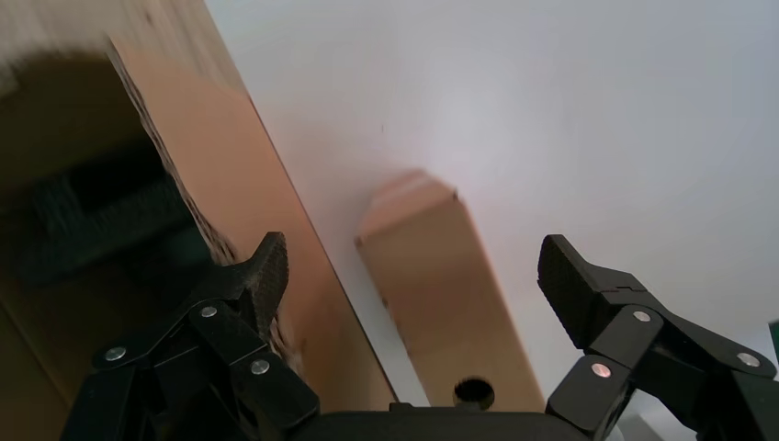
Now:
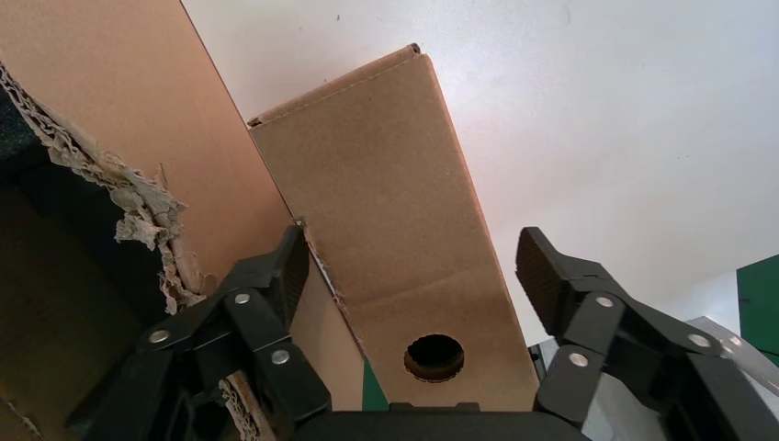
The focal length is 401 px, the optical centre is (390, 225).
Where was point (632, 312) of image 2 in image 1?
on the gripper
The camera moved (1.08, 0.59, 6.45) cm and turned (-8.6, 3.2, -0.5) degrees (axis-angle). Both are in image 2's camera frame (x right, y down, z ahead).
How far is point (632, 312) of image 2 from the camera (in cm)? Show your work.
Match in image 1: it moves with the camera, so can't triangulate
Estimated depth: about 10.8 cm
